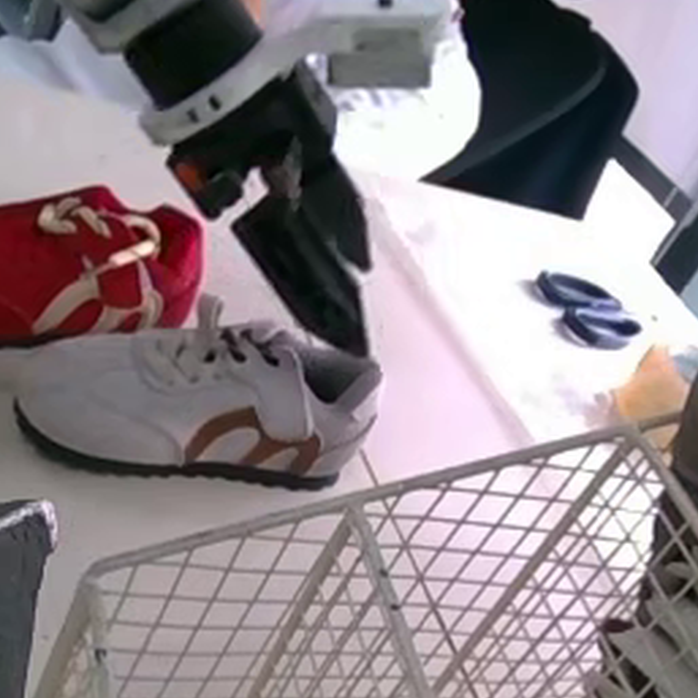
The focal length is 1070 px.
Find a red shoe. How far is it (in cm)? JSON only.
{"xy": [31, 272], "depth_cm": 47.0}
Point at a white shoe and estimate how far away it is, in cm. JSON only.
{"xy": [218, 400], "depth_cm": 45.2}
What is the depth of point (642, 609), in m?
0.290
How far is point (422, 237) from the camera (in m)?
0.772
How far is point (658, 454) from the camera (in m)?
0.278
